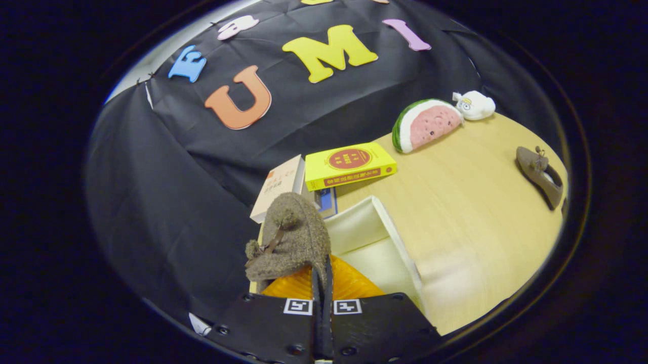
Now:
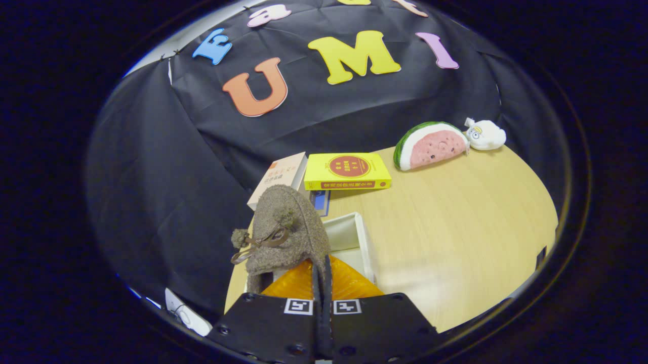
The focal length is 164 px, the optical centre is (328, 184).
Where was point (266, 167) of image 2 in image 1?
[263, 178]
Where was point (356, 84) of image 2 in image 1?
[338, 78]
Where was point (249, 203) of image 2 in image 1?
[252, 216]
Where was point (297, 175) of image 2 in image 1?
[297, 178]
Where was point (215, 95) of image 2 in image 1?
[198, 113]
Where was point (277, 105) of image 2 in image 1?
[263, 113]
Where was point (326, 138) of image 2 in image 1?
[319, 137]
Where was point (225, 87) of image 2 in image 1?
[207, 103]
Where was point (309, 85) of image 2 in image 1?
[292, 87]
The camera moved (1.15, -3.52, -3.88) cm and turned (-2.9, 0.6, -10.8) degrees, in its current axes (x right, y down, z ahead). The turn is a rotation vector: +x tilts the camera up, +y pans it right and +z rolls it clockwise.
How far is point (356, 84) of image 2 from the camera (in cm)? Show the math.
In image 1: (338, 78)
Lens distortion: too large to triangulate
Depth ≈ 59.0 cm
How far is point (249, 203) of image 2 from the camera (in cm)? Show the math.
In image 1: (252, 216)
Lens distortion: too large to triangulate
Depth ≈ 49.7 cm
